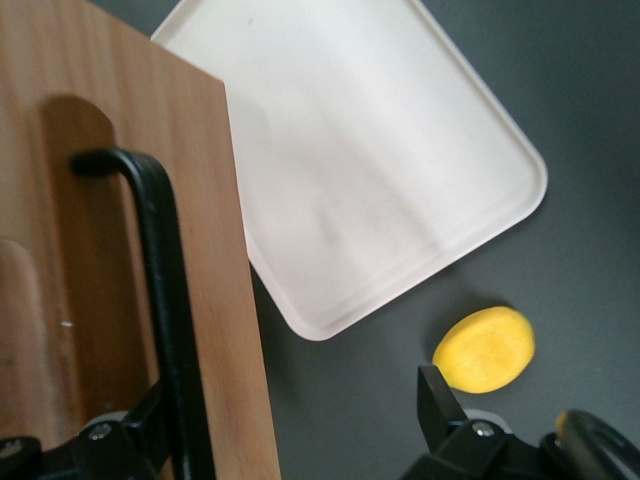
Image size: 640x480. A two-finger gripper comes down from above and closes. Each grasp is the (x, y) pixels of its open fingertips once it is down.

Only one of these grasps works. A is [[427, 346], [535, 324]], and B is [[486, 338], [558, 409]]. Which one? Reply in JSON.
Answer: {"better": "A", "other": "finger_hits_object"}

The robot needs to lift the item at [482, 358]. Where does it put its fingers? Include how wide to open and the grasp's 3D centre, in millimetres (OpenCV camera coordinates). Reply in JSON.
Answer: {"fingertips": [[452, 309], [519, 377]], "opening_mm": 77, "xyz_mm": [136, 87, 325]}

